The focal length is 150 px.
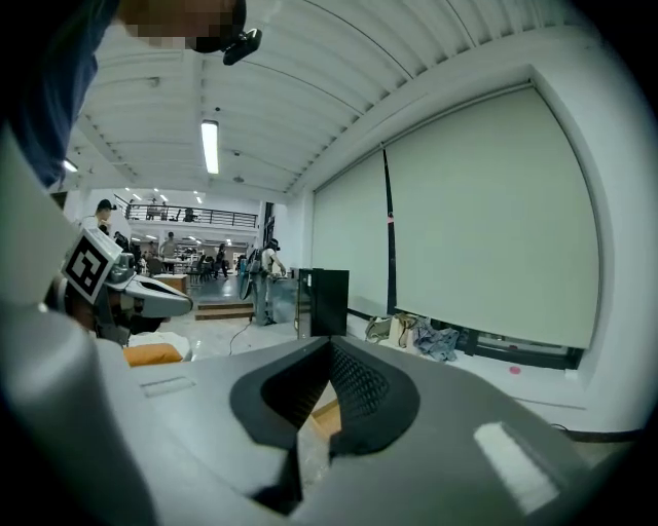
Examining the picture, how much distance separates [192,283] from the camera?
12.560 ft

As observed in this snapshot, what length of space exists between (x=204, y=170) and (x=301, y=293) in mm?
2914

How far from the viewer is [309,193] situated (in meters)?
2.790

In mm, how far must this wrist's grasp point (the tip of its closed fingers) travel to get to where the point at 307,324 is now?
1368

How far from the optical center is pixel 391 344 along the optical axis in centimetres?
123.2

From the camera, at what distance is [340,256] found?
2166mm

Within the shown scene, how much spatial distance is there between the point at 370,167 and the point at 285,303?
2.410 metres

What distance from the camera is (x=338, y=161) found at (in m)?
1.926

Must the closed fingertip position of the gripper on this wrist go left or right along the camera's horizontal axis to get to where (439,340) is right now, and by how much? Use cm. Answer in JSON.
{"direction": "right", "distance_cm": 82.1}

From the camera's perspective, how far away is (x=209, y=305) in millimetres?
2410

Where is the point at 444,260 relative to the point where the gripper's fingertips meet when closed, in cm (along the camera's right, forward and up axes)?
(91.3, 99.7, 5.1)

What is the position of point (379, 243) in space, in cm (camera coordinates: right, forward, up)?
(51.0, 163.9, 17.7)

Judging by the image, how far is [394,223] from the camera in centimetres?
150.6

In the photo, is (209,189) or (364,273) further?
(209,189)

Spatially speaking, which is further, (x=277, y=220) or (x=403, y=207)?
(x=277, y=220)

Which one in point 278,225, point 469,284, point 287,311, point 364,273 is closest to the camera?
point 469,284

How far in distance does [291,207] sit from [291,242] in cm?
81.8

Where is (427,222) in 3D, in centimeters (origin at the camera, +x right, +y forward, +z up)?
(82.4, 121.8, 33.1)

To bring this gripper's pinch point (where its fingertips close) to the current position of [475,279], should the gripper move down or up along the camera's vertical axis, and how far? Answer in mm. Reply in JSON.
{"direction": "down", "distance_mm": 91}

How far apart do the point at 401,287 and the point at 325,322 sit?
0.810m

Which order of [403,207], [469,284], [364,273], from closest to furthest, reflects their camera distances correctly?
[469,284], [403,207], [364,273]

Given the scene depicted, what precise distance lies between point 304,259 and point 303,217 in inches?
30.32

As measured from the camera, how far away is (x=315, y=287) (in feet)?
4.290

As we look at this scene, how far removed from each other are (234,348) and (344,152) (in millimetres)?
2785

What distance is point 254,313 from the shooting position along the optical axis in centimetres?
258.4

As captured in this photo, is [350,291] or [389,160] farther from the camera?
[350,291]

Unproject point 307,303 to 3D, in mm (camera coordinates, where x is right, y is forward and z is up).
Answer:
(-224, 1359, -391)
